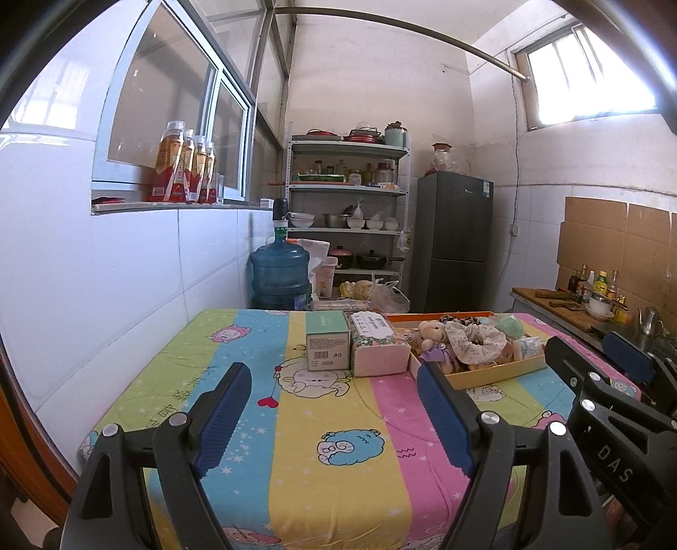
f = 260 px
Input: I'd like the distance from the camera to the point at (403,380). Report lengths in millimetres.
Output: 368 mm.
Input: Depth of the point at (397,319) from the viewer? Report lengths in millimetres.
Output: 537 mm.
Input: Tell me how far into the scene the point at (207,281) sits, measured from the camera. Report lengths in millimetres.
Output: 664 mm.
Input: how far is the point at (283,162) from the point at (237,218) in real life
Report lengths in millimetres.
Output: 1568 mm.
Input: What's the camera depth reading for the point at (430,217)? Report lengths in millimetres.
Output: 1963 mm.
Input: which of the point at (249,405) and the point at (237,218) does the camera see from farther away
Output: The point at (237,218).
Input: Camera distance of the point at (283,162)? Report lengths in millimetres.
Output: 2144 mm.
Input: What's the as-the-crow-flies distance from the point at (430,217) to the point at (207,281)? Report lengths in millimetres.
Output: 1825 mm.
